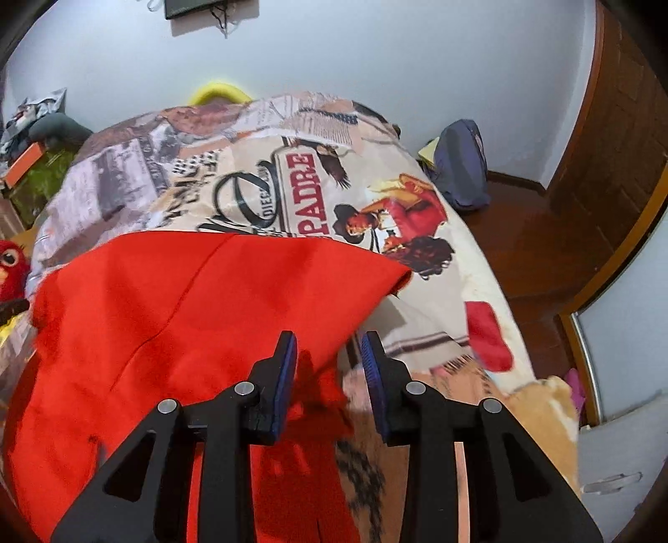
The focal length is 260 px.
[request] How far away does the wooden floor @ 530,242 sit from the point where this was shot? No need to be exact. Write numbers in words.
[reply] One thousand seventy-three millimetres.
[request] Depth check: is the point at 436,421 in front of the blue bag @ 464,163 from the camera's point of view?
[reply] Yes.
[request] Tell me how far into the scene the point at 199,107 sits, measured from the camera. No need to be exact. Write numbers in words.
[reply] Four hundred twenty-eight millimetres.
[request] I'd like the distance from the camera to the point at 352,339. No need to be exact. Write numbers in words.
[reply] Two hundred two millimetres.
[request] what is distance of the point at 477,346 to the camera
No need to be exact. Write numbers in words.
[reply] Two hundred thirty-five millimetres.
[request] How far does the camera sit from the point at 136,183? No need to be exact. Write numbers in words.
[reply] Three hundred thirty-three millimetres.
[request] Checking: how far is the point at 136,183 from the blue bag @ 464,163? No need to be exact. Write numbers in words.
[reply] One thousand two hundred thirty-eight millimetres.
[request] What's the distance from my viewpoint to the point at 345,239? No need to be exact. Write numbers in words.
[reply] Three hundred twelve millimetres.
